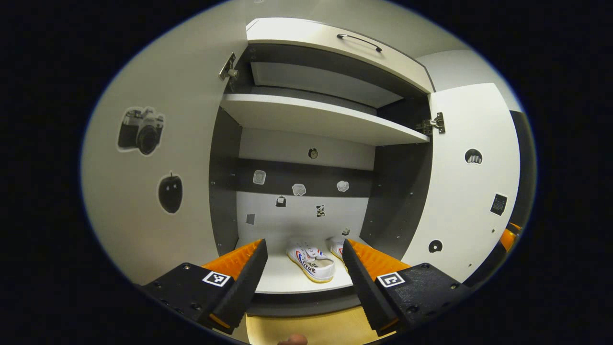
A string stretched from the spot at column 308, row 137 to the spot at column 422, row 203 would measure forty-one centimetres.
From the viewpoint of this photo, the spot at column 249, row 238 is forty-seven centimetres away.
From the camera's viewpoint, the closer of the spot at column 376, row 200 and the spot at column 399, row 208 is the spot at column 399, row 208.
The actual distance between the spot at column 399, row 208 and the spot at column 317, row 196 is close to twenty-seven centimetres.
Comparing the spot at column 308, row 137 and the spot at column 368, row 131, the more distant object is the spot at column 308, row 137.
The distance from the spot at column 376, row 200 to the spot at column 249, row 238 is forty-eight centimetres.
